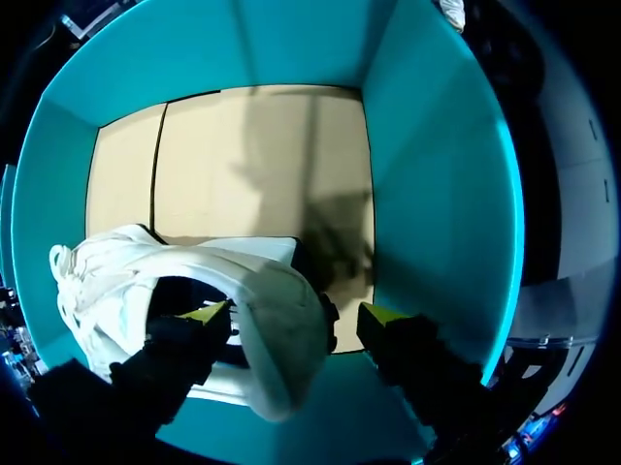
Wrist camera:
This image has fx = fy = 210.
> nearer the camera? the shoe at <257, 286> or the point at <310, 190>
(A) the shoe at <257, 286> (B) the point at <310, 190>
A
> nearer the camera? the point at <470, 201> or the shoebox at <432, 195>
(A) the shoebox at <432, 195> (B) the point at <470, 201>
B
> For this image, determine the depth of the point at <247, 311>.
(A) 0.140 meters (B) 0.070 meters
B
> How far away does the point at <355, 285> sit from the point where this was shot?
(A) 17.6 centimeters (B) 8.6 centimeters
A
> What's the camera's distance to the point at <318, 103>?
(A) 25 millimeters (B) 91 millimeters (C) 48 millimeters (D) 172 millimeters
D
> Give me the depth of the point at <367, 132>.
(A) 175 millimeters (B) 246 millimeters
A
